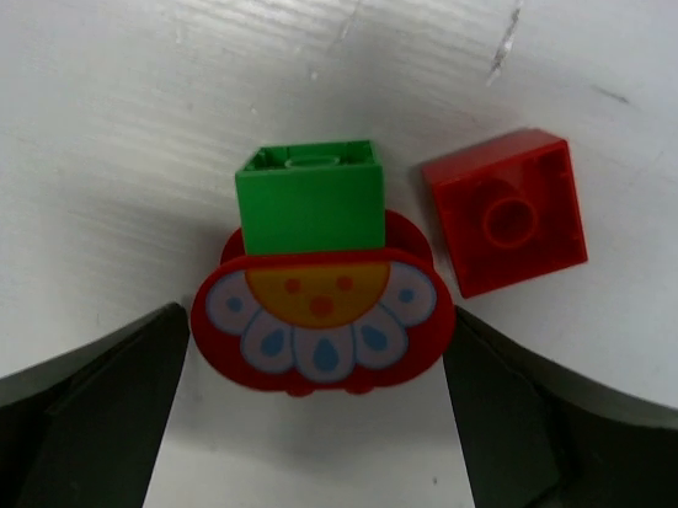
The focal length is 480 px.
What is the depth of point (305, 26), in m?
0.118
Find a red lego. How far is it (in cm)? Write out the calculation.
Pixel: (503, 192)
Edges: (490, 142), (531, 277)
Size in the image = sqrt((531 - 490)^2 + (277 - 142)^2) = 141 px
True size ≈ 3.5 cm
Depth = focal length * true size / size in the image = 480 * 3.5 / 141 = 11.9 cm
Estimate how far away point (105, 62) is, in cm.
12.3
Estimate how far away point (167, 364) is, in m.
0.135
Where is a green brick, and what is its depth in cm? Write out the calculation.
Pixel: (310, 198)
Edges: (239, 202), (383, 194)
Size in the image = sqrt((383 - 239)^2 + (202 - 194)^2) = 144 px
True size ≈ 3.1 cm
Depth = focal length * true size / size in the image = 480 * 3.1 / 144 = 10.3 cm
